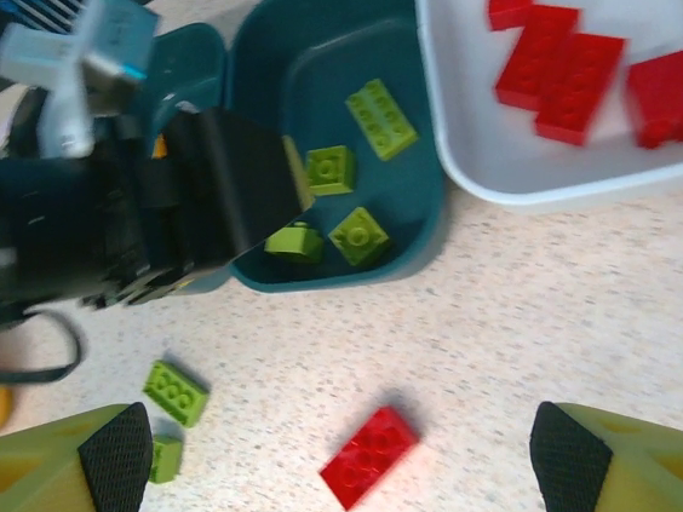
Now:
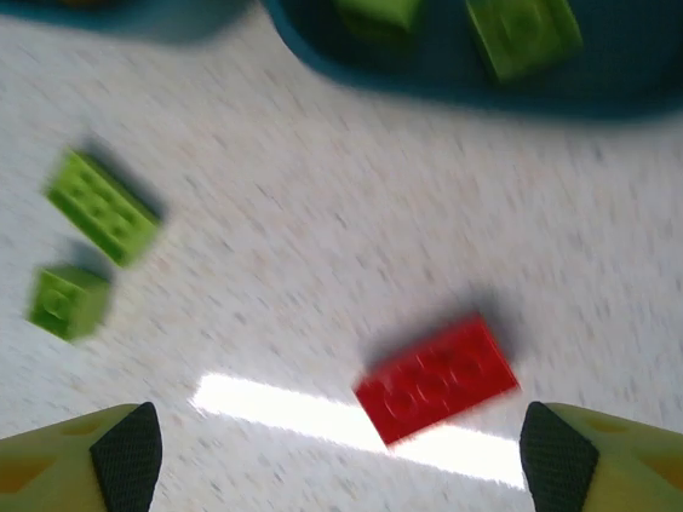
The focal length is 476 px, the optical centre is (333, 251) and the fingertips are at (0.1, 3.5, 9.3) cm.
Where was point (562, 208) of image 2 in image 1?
[421, 327]
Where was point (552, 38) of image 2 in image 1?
[373, 237]
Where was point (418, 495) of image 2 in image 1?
out of view
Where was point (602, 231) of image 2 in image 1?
[447, 334]
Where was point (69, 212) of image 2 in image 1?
[156, 399]
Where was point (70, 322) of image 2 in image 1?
[157, 470]
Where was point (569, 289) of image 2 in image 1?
[440, 376]
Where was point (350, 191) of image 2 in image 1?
[306, 348]
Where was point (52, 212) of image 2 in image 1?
[148, 402]
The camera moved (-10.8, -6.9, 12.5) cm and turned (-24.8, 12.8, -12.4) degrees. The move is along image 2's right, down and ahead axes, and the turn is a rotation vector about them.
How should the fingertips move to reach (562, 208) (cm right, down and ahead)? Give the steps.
Same point in image 1: (421, 327)
Lens distortion: small
With the camera's turn undone = (421, 327) rotated by (24.8, -12.8, 12.4) degrees = (318, 124)
Disparity in x = 318 - 562 = -244 px
Pixels from centre = 318 - 333 = -15 px
Depth = (focal length * move right - pixels from centre * move ahead) / disparity = (476 * (-10.8) - (-15) * 12.5) / (-244) = (-5140.8 - (-187.5)) / (-244) = -4953.3 / (-244) = 20.3 cm
Right of the camera = (x - centre x) * depth / focal length = (562 - 333) * 20.3 / 476 = 9.8 cm
Down from the camera = (y - centre y) * depth / focal length = (208 - 251) * 20.3 / 476 = -1.8 cm
Offset = (right, down, depth) - fingertips = (9.8, -1.8, 20.3) - (0.1, 3.5, 9.3) = (9.7, -5.3, 11.0) cm
Between the fingers? no
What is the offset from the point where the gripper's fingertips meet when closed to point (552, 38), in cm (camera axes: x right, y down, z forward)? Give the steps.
Same point in image 1: (373, 237)
Lens distortion: small
With the camera's turn undone = (373, 237) rotated by (24.8, -12.8, 12.4) degrees = (291, 12)
Disparity in x = 291 - 552 = -261 px
Pixels from centre = 291 - 333 = -42 px
Depth = (focal length * move right - pixels from centre * move ahead) / disparity = (476 * (-10.8) - (-42) * 12.5) / (-261) = (-5140.8 - (-525)) / (-261) = -4615.8 / (-261) = 17.7 cm
Right of the camera: about 8.3 cm
Down from the camera: about -8.1 cm
Offset = (right, down, depth) - fingertips = (8.3, -8.1, 17.7) - (0.1, 3.5, 9.3) = (8.2, -11.6, 8.4) cm
Between the fingers? no
